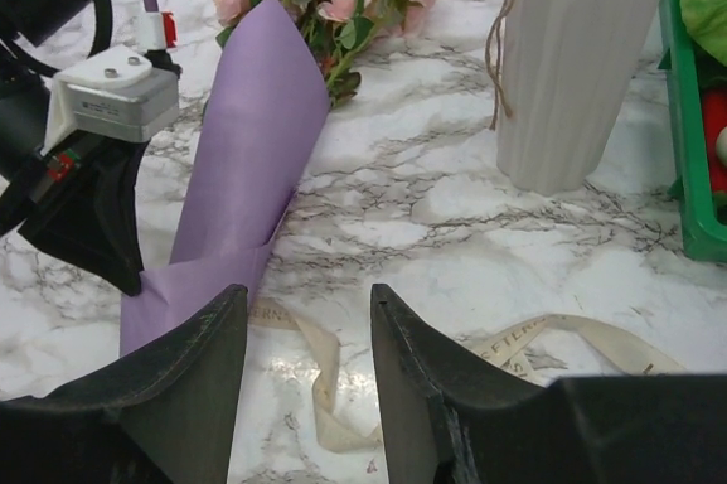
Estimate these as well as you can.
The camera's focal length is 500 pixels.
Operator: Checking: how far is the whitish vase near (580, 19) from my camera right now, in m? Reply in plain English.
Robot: Roughly 0.255 m from the viewpoint.
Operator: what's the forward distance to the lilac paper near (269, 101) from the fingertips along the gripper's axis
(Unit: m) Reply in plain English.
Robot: Roughly 0.275 m.
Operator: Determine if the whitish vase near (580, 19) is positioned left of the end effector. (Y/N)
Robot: N
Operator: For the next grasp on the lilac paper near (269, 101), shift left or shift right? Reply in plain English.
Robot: The answer is left.
